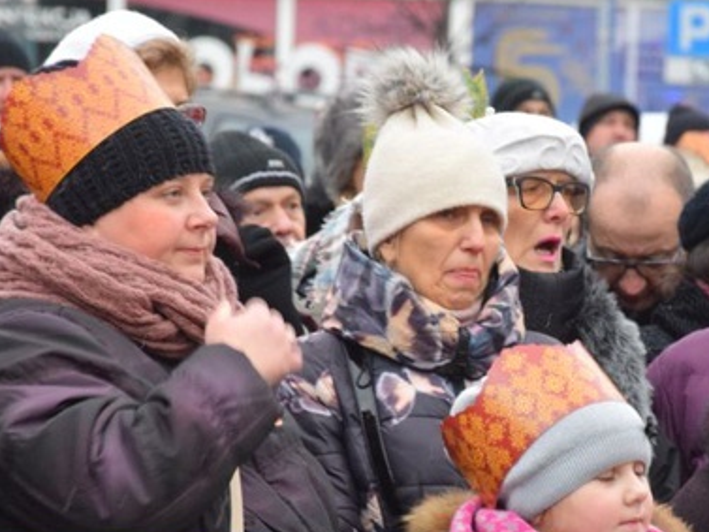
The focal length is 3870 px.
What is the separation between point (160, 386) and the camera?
691 cm

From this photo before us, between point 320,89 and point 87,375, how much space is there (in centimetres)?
4284

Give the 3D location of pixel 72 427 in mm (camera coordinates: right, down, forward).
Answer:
(-493, 283, 6785)

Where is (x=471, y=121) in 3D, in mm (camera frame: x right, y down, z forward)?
(297, -369, 9846)

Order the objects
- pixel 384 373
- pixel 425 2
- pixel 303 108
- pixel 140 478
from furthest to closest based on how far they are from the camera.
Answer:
pixel 425 2 → pixel 303 108 → pixel 384 373 → pixel 140 478

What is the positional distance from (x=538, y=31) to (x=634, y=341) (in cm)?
4047

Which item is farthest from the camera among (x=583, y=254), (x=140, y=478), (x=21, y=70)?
(x=21, y=70)

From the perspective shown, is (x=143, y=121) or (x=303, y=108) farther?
(x=303, y=108)

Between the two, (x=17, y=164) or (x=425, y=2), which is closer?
(x=17, y=164)

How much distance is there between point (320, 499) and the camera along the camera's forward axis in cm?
765

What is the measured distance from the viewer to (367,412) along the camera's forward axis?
8058 millimetres

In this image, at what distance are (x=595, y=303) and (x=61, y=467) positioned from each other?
10.4 ft

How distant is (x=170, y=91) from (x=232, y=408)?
3282mm

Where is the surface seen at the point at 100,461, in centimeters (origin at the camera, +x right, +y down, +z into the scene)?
(-44, 34, 675)

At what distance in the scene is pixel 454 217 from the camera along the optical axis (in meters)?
8.58

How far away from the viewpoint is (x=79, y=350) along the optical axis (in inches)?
279

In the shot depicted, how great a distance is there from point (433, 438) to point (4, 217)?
3.58 feet

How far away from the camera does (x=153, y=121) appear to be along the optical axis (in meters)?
7.71

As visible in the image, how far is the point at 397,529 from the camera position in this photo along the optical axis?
7966mm

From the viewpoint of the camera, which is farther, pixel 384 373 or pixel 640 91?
pixel 640 91

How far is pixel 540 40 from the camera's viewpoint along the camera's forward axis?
164 feet

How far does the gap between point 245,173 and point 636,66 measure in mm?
35978

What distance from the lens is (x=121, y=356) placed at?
23.7 ft
